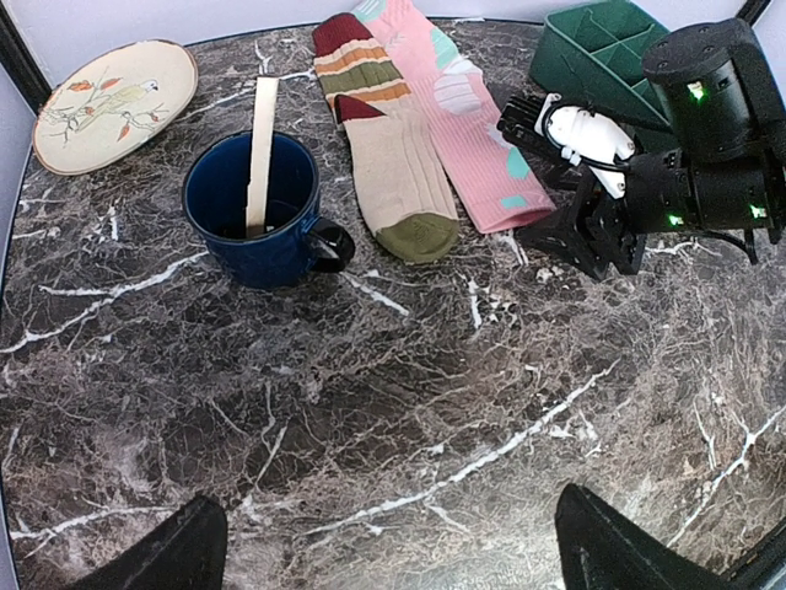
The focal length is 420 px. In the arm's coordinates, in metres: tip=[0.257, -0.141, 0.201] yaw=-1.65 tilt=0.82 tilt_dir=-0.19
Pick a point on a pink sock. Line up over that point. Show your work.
Pink sock: at (504, 197)
Spot straight below the gripper: (356, 484)
Offset right in the picture ≈ 0.125 m
Offset up in the picture ≈ 0.227 m
Picture right, in the arm's axes = (cos(yaw), sin(yaw)) = (cos(-1.65), sin(-1.65)) = (-0.079, -0.997)
Picture up, in the arm's axes = (-sin(yaw), cos(yaw)) = (0.997, -0.079)
Move = offset right * picture right + offset up * picture up = 0.125 * (-0.079, -0.997) + 0.227 * (0.997, -0.079) = (0.216, -0.143) m
Goal = tip + move = (0.257, -0.141) + (0.216, -0.143) = (0.473, -0.284) m
Distance to move = sqrt(0.216^2 + (-0.143)^2) = 0.259 m
Lined up to begin with (within 0.02 m)? 0.259 >= 0.02, so no
